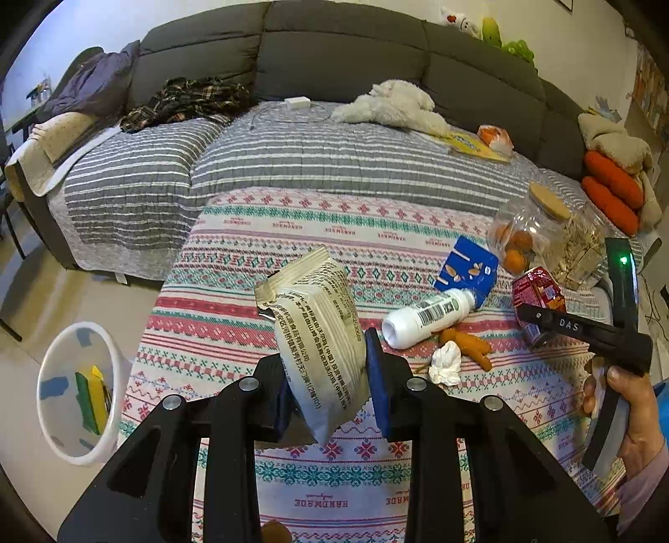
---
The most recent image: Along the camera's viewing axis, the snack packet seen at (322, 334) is 3.5 inches out.
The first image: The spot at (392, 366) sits 3.5 inches from the camera.
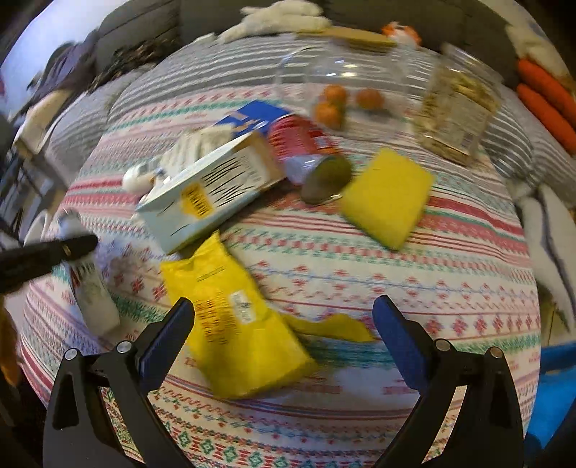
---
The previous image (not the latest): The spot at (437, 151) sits 17.4 inches from the camera.
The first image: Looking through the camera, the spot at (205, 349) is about 8.5 inches away.
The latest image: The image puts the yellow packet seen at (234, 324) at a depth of 5.4 inches.
